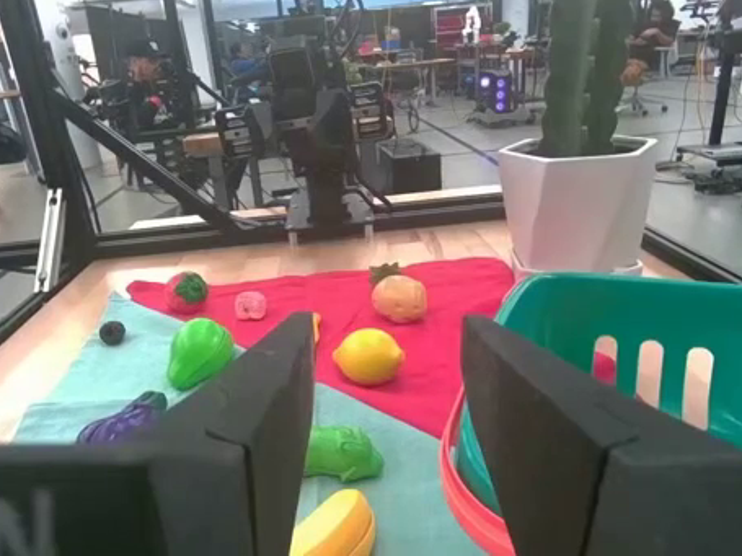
Does the banana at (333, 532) fail to be nearer the lens than the yellow lemon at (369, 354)?
[A] yes [B] no
[B]

Scanning the photo from top to bottom, which of the yellow lemon or the banana would you reach last?
[A] the yellow lemon [B] the banana
[B]

